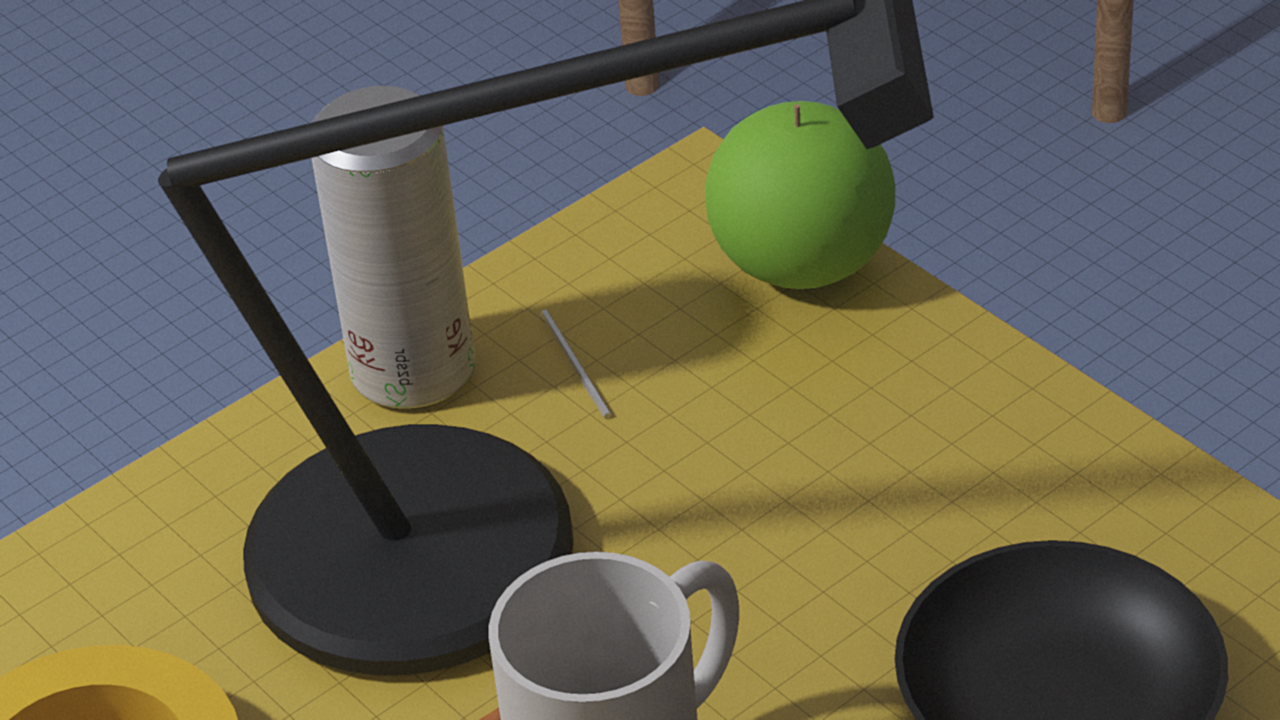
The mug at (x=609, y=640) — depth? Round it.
Approximately 41 inches.
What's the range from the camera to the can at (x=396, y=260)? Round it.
I'd say 46 inches.
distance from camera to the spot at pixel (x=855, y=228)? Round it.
Maybe 48 inches.
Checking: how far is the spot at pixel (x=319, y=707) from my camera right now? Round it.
Maybe 44 inches.
